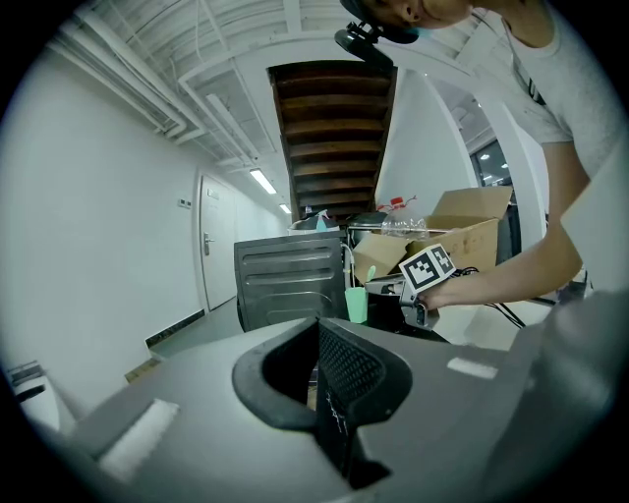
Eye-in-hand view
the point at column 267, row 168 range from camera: 2.68 meters
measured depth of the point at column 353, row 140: 1.54 meters
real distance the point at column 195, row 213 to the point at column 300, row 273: 1.89 meters
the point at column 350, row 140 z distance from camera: 1.55 meters
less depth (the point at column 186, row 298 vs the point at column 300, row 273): the point at column 300, row 273
